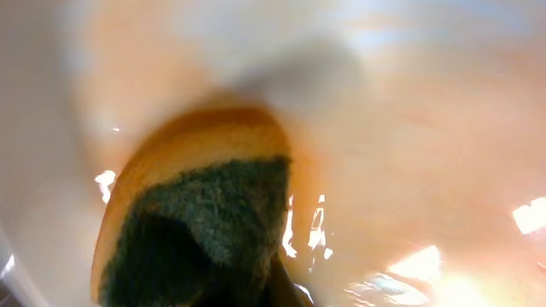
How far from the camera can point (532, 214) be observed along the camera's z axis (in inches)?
3.54

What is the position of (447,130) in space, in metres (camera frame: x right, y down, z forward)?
(0.042, -0.006, 0.082)

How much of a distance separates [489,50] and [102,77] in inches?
3.49

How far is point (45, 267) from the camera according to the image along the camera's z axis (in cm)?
10.3

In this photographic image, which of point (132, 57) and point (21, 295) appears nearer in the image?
point (132, 57)

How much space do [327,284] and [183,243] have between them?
0.146 ft

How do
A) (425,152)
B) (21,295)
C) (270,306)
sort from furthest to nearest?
1. (21,295)
2. (425,152)
3. (270,306)

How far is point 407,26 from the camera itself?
2.87 inches

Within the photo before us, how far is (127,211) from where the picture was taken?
8.5 cm

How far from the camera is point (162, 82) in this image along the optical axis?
0.08 metres

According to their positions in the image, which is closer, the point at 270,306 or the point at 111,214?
the point at 270,306

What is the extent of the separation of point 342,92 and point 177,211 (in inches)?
1.94

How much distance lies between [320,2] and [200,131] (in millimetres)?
41

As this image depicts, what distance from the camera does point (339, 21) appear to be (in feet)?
0.24

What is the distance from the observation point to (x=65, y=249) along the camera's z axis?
9.9 centimetres

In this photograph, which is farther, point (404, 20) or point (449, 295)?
point (449, 295)

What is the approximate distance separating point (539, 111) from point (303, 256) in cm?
6.7

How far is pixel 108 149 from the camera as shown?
0.09 metres

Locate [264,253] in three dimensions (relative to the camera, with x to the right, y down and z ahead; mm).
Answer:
(-2, 24, 81)

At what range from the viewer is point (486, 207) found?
0.09 metres

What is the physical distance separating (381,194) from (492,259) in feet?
0.12

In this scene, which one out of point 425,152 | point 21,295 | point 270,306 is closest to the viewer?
point 270,306

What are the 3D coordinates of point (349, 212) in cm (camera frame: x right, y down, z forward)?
(2.0, 1.6, 9.2)
